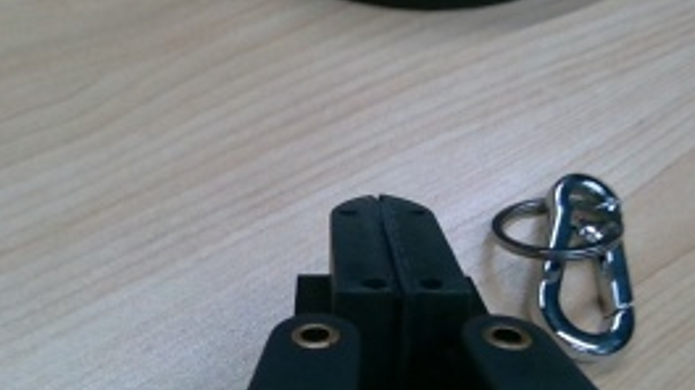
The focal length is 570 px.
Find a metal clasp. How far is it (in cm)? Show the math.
Pixel: (577, 206)
Edges: (546, 198), (625, 344)
Size in the image = √((625 − 546)² + (344 − 198)²) = 166 px
Actual size ≈ 4.0 cm
Depth = focal length × actual size / size in the image = 570 × 4.0 / 166 = 13.7 cm
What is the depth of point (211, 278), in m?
0.142
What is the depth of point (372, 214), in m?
0.100
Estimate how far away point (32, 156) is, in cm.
16.6
